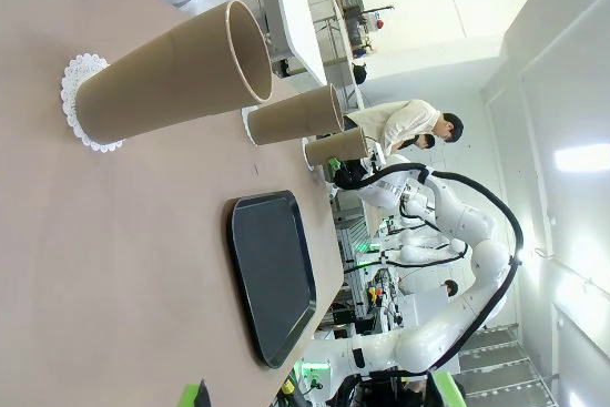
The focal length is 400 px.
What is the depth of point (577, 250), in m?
3.110
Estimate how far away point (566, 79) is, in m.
2.666
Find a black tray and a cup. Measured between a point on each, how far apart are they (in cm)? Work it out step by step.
Black tray: at (265, 233), depth ≈ 69.3 cm
Cup: at (205, 69), depth ≈ 24.7 cm
Offset across the image ≈ 9.6 cm
Depth offset = 69.3 − 24.7 = 44.6 cm
Straight-line distance = √(offset across the image² + depth offset²) = √(9.6² + 44.6²) = 45.6 cm
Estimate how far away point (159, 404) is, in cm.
34.2
